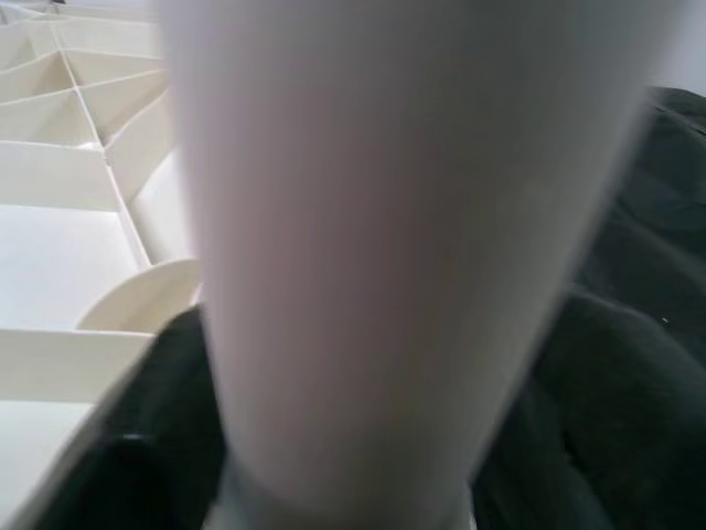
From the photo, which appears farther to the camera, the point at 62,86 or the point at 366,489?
the point at 62,86

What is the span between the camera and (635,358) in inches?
2.42

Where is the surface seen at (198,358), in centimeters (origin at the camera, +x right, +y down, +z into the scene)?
(-2.1, 1.4, 6.2)

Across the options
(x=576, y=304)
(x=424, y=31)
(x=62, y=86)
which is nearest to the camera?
(x=424, y=31)

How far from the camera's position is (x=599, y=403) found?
0.063 meters

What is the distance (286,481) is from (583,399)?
0.143ft

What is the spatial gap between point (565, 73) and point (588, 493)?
2.24 inches

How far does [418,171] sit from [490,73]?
0.038ft

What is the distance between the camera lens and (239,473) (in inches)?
2.40

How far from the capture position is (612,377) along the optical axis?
0.206 feet

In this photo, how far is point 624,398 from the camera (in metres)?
0.061

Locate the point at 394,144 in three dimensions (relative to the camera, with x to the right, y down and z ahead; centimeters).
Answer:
(0.4, -1.2, 4.6)

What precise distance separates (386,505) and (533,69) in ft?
0.181

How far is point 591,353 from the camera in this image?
0.066 metres

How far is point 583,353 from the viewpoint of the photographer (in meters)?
0.067

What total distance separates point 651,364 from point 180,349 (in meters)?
0.064

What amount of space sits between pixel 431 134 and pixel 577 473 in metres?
0.055

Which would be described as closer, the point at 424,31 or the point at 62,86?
the point at 424,31

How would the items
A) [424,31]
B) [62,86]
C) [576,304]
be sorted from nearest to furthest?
[424,31], [576,304], [62,86]

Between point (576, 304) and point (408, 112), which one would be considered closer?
point (408, 112)

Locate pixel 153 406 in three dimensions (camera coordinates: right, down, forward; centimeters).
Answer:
(-2.5, 1.9, 5.7)

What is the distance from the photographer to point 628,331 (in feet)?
0.210

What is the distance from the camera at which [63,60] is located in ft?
1.040
